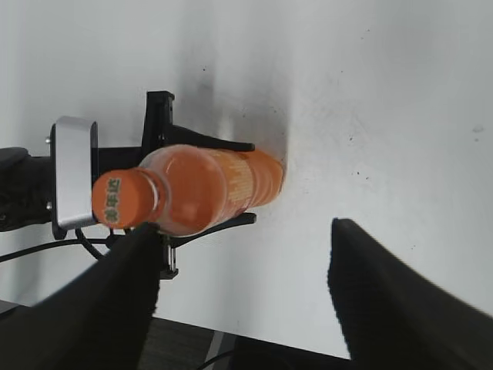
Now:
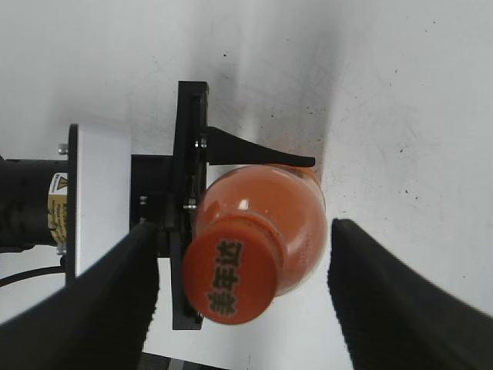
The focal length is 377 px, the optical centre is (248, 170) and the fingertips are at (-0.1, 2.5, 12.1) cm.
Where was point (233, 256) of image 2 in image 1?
[115, 187]
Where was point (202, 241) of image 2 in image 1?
[101, 180]
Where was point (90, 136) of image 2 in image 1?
[63, 130]
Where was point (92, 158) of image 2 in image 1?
[65, 144]
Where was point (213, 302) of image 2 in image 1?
[107, 215]
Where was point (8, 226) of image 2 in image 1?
[32, 203]
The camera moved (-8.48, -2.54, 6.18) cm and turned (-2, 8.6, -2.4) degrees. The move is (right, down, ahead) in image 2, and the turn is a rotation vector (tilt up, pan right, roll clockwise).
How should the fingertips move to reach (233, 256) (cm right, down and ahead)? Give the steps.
Same point in image 1: (115, 187)
Lens distortion: small
Without the rotation = (115, 187) rotated by (2, -8.6, 2.4) degrees = (47, 167)
Shift in x = 47 − 233 = -186 px
Pixels from centre = 47 − 248 = -201 px
Depth = (focal length × move right − pixels from centre × move ahead) ÷ shift = (377 × (-8.48) − (-201) × 6.18) ÷ (-186) = (-3196.96 − (-1242.18)) ÷ (-186) = -1954.78 ÷ (-186) = 10.5 cm
Right of the camera = (x − centre x) × depth ÷ focal length = (233 − 248) × 10.5 ÷ 377 = -0.4 cm
Down from the camera = (y − centre y) × depth ÷ focal length = (256 − 170) × 10.5 ÷ 377 = 2.4 cm
From the fingertips = (right, down, depth) − fingertips = (-0.4, 2.4, 10.5) − (-0.1, 2.5, 12.1) = (-0.3, -0.1, -1.6) cm
Between the fingers? yes
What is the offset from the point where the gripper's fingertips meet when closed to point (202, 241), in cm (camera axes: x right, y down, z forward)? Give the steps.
Same point in image 1: (101, 180)
Lens distortion: small
Without the rotation = (101, 180) rotated by (2, -8.6, 2.4) degrees = (31, 159)
Shift in x = 31 − 202 = -171 px
Pixels from centre = 31 − 248 = -217 px
Depth = (focal length × move right − pixels from centre × move ahead) ÷ shift = (377 × (-8.48) − (-217) × 6.18) ÷ (-171) = (-3196.96 − (-1341.06)) ÷ (-171) = -1855.9 ÷ (-171) = 10.9 cm
Right of the camera = (x − centre x) × depth ÷ focal length = (202 − 248) × 10.9 ÷ 377 = -1.3 cm
Down from the camera = (y − centre y) × depth ÷ focal length = (241 − 170) × 10.9 ÷ 377 = 2.1 cm
From the fingertips = (right, down, depth) − fingertips = (-1.3, 2.1, 10.9) − (-0.1, 2.5, 12.1) = (-1.2, -0.4, -1.2) cm
Between the fingers? yes
